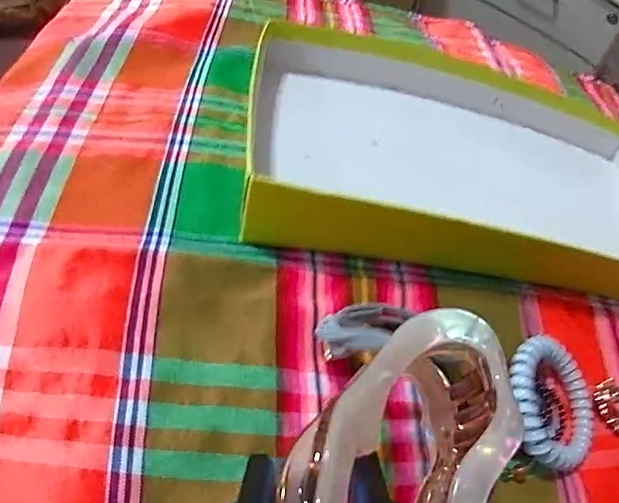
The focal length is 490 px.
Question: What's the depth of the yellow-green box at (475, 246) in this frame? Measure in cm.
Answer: 19.6cm, roughly.

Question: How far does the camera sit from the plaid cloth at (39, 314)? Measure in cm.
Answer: That's 15.4cm.

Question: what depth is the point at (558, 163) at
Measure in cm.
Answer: 30.1cm from the camera.

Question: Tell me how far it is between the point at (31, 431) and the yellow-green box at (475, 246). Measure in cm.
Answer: I'd say 18.1cm.

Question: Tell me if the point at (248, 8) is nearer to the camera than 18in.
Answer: yes

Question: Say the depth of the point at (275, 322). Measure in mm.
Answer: Around 174mm.

